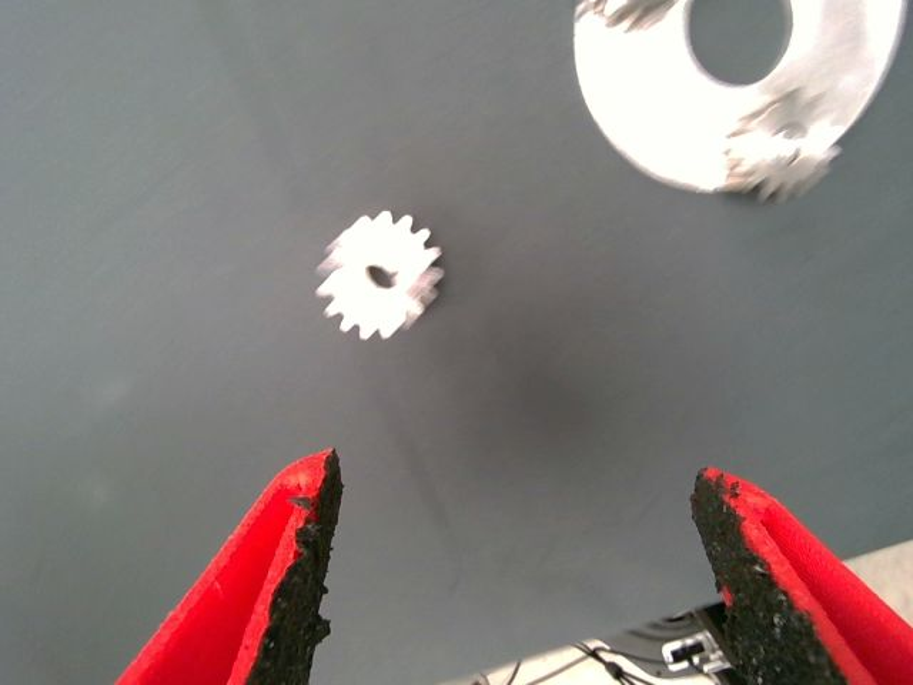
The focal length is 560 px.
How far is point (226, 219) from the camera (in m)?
0.275
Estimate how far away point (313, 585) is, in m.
0.075
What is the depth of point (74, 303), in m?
0.289
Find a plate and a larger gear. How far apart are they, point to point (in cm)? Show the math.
Plate: pixel (671, 129), depth ≈ 25.8 cm
Larger gear: pixel (380, 274), depth ≈ 26.5 cm
Gap across the image ≈ 15.2 cm
Depth gap = 26.5 - 25.8 = 0.7 cm
Total distance = √(gap across the image² + depth gap²) = √(15.2² + 0.7²) = 15.2 cm
